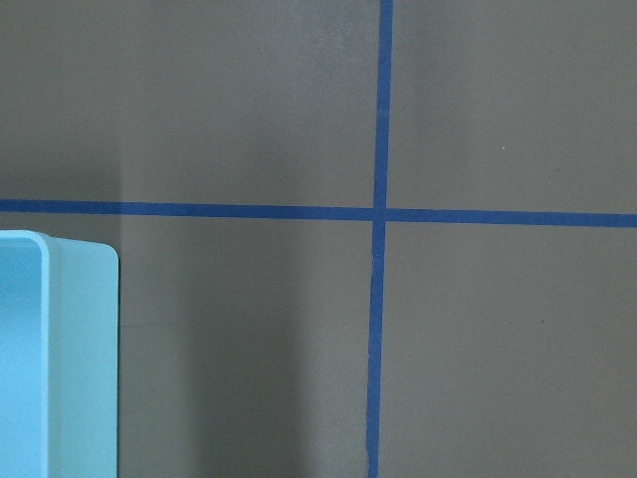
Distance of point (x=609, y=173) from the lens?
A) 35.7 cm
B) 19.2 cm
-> A
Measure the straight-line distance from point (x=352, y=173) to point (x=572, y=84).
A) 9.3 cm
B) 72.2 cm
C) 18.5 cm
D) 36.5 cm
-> C
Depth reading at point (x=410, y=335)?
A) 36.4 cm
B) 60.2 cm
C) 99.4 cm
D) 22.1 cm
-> A
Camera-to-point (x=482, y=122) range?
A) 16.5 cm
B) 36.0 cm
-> B
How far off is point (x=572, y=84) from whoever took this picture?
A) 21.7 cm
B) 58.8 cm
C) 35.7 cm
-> C
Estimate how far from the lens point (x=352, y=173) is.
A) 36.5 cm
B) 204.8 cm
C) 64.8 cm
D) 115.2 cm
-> A
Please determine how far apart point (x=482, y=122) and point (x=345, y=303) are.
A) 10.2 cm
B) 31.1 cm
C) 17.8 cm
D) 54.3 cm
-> C
